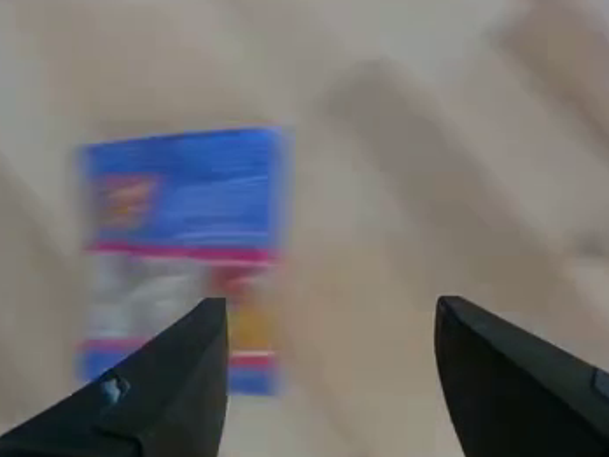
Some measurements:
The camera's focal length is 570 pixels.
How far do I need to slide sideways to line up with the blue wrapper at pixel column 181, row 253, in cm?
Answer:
Left by 5.0 centimetres.
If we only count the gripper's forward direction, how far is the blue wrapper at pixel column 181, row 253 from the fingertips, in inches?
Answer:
3.4 inches.
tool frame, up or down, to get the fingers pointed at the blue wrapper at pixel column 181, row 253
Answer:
Down.
